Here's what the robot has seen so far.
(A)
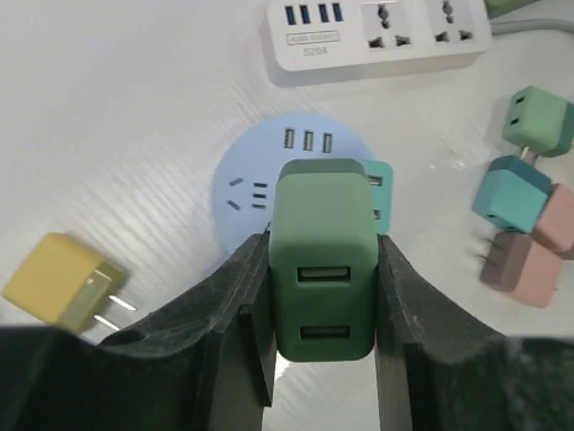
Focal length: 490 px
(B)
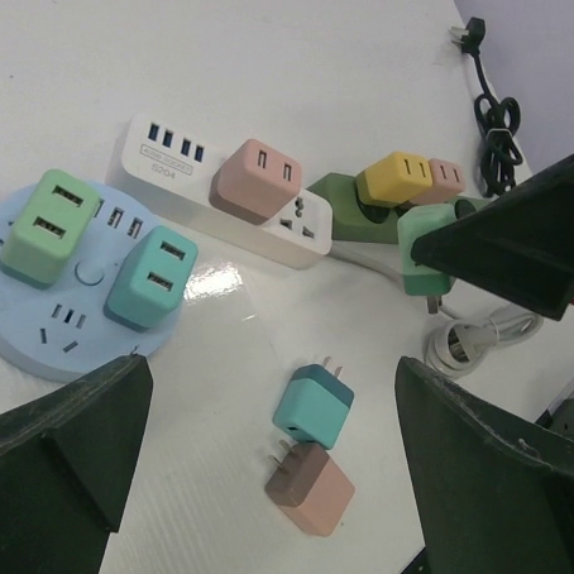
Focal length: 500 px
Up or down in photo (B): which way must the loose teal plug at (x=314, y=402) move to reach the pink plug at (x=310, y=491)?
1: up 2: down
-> 2
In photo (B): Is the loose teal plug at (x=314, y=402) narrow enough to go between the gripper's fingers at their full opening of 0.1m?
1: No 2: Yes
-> 2
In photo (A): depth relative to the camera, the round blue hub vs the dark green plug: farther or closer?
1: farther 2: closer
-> 1
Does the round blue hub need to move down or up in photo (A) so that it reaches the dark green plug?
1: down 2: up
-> 1
